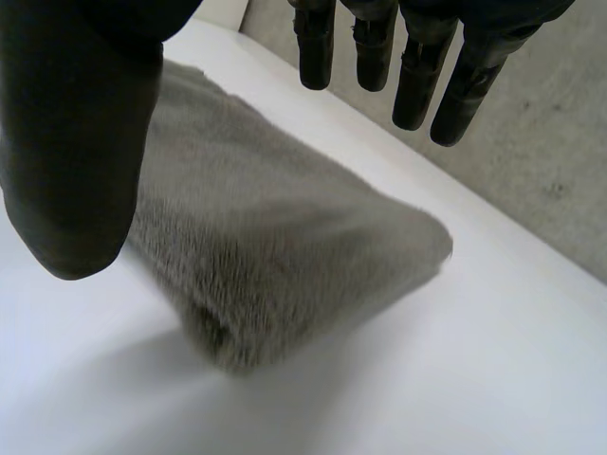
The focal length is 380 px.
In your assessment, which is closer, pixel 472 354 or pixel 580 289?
pixel 472 354

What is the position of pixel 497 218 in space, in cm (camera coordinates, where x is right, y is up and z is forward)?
(30.5, 0.9, 57.5)

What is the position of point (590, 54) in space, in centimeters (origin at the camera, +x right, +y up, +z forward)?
(39.8, 23.3, 50.8)

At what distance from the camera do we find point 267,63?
764mm

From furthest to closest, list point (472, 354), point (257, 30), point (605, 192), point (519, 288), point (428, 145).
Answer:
point (257, 30), point (428, 145), point (605, 192), point (519, 288), point (472, 354)

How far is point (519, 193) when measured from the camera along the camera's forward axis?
0.587m

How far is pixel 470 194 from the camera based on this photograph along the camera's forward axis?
611 millimetres

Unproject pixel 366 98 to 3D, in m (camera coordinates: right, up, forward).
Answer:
(0.131, 0.249, 0.734)

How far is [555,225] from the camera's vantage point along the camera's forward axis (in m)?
0.562

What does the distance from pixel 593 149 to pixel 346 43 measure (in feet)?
1.538

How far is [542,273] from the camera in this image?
48.0 cm

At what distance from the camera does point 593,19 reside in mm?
502

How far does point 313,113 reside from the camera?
2.032ft

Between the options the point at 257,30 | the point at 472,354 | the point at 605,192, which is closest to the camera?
the point at 472,354

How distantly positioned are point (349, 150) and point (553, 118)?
304 millimetres

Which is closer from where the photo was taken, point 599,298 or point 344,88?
point 599,298

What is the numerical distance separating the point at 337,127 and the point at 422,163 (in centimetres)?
16.4

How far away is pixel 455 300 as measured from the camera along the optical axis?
0.353 metres

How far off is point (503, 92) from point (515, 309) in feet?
1.203

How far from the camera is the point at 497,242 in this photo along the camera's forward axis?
50.0cm

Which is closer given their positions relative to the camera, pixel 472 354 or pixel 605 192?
pixel 472 354

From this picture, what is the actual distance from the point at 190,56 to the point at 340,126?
0.874ft

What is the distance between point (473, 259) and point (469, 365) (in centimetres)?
17.2
